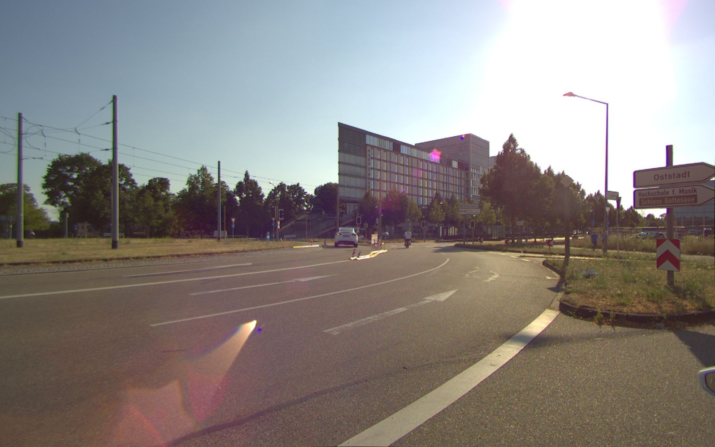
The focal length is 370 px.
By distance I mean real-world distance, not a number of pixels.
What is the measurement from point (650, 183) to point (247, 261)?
13212 millimetres

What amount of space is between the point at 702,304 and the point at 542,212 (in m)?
57.8

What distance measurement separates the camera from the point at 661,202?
9221mm

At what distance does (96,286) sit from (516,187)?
50626 mm

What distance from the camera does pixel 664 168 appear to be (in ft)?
29.9

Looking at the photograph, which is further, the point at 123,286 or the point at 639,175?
the point at 639,175

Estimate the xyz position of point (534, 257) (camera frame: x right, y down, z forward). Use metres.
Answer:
(8.78, 1.54, 18.47)

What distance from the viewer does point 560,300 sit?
23.6ft

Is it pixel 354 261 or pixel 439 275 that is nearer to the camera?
pixel 439 275

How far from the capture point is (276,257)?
16186 millimetres

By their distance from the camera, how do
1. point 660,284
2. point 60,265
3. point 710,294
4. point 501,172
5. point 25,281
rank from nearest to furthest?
point 710,294 → point 660,284 → point 25,281 → point 60,265 → point 501,172

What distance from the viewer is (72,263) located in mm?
12593

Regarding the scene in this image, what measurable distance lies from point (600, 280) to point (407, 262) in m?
7.65

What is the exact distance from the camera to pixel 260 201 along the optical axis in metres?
66.9

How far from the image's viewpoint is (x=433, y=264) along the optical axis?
576 inches

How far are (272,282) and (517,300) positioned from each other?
5.86 metres

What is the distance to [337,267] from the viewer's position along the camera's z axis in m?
13.1

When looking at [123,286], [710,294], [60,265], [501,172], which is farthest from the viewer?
[501,172]

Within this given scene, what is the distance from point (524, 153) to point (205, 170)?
2170 inches

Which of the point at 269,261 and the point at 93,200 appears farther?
the point at 93,200

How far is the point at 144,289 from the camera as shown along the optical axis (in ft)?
26.8

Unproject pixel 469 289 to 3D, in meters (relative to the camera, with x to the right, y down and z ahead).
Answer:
(2.60, 1.44, 8.70)

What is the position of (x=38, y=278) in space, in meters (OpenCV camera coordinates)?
(-8.53, 1.33, 9.72)
